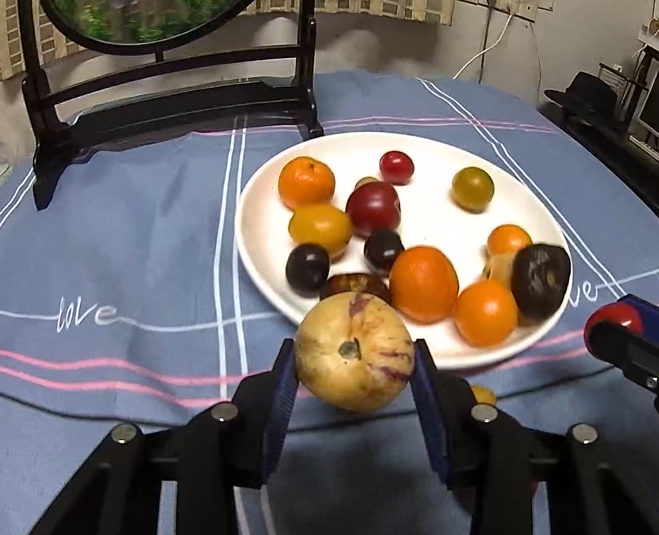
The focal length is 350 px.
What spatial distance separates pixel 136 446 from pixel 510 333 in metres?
0.185

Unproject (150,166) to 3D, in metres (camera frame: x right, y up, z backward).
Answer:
(-0.196, 0.108, -0.329)

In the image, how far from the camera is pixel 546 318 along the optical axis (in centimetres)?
17.5

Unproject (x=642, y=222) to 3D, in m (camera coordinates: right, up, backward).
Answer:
(0.391, 0.055, -0.297)

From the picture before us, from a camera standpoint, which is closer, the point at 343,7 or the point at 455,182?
the point at 455,182

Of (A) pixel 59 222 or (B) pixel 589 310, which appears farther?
(A) pixel 59 222

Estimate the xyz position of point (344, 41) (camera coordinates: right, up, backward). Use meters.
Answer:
(0.035, 0.677, -0.876)

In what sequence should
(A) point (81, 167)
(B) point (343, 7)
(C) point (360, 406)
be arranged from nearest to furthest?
1. (C) point (360, 406)
2. (A) point (81, 167)
3. (B) point (343, 7)

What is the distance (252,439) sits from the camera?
74 millimetres

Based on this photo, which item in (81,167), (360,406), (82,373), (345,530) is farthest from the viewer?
(81,167)

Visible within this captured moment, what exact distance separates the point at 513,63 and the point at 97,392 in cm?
137.2

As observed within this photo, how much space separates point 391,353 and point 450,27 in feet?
3.776

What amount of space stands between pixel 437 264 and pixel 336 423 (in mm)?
104

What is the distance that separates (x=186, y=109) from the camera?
0.355 meters

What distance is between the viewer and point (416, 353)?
4.25 inches

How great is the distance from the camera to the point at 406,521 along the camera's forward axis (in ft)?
0.433

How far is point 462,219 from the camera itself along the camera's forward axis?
0.282 m

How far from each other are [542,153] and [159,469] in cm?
48.7

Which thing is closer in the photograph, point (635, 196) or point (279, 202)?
point (279, 202)

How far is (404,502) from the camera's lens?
0.457 feet

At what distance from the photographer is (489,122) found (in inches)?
16.37

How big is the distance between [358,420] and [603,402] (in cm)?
16.5

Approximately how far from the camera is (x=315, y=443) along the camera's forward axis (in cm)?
16.1
